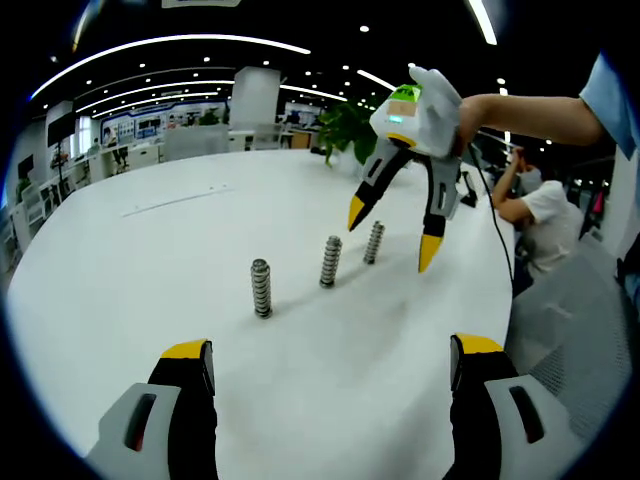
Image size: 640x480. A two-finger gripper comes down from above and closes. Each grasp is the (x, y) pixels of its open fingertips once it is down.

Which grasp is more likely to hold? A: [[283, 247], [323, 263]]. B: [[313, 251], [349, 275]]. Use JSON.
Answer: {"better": "B", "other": "finger_hits_object"}

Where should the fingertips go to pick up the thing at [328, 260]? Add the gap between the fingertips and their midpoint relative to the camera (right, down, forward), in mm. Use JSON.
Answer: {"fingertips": [[310, 254], [352, 271]], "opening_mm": 50, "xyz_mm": [2, 21, 224]}

